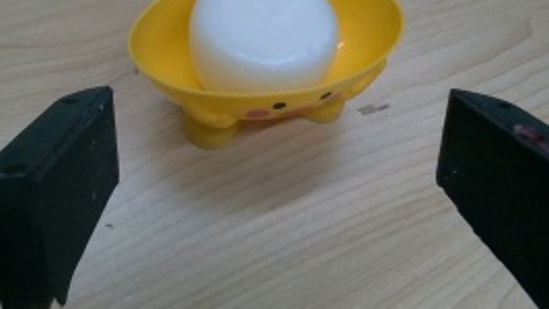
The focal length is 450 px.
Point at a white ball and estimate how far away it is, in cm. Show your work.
Location: (262, 23)
Edges: (190, 30), (336, 30)
Apparent size = 336 - 190 = 146 px
True size ~ 6.2 cm
Depth = focal length * true size / apparent size = 450 * 6.2 / 146 = 19.1 cm
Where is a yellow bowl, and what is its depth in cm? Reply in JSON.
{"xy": [367, 7], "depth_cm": 22.1}
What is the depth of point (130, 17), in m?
0.267
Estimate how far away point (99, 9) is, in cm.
26.8
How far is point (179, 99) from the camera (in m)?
0.182
